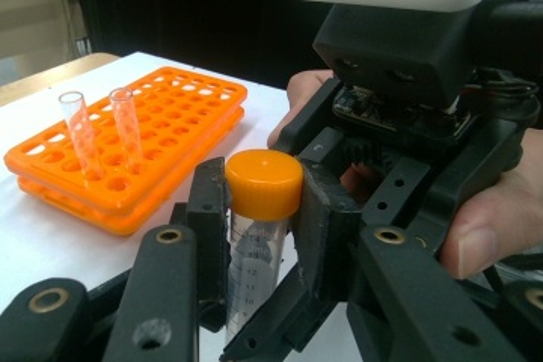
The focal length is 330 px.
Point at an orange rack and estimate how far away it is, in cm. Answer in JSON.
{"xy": [187, 101], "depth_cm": 35.8}
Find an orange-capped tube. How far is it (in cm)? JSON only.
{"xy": [263, 171], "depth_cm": 9.3}
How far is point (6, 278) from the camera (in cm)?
23.3
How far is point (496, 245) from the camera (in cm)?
10.1
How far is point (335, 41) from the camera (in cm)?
10.3
